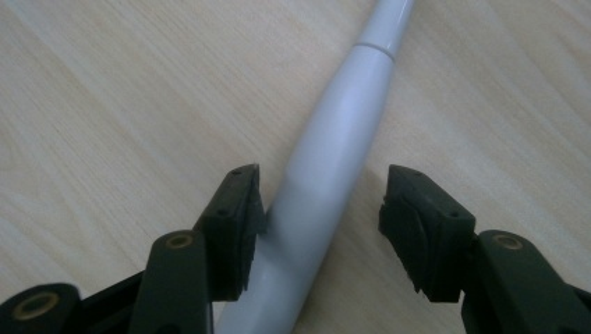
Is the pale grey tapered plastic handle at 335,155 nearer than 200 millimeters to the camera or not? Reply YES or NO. YES
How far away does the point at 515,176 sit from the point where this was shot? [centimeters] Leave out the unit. 11.8
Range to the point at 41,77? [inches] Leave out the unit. 5.1
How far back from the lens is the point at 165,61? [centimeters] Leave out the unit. 12.6
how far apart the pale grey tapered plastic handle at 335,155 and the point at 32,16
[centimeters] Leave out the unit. 14.2
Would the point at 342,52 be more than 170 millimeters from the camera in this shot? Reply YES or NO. NO
